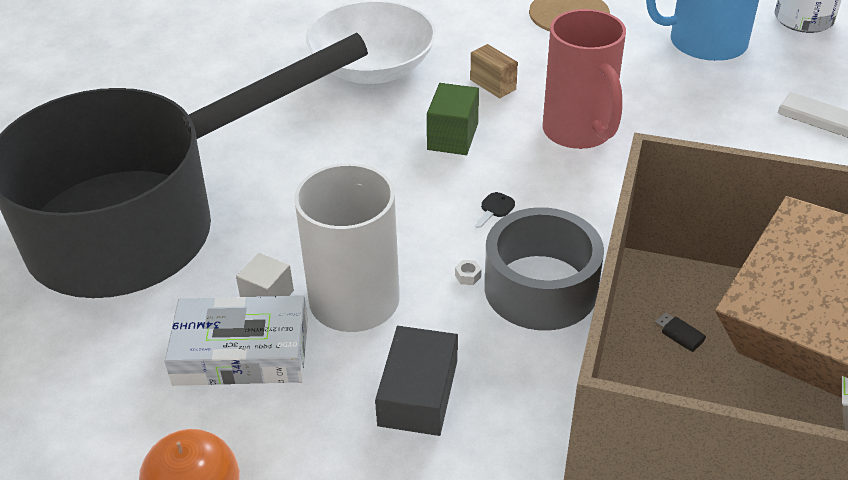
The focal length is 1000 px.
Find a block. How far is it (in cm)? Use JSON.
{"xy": [265, 278], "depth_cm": 80.0}
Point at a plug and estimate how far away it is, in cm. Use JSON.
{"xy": [680, 332], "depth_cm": 77.7}
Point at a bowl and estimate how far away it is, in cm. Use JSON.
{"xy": [381, 35], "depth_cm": 109.9}
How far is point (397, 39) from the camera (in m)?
1.094
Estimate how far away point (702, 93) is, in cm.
102.8
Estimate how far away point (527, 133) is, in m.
0.984
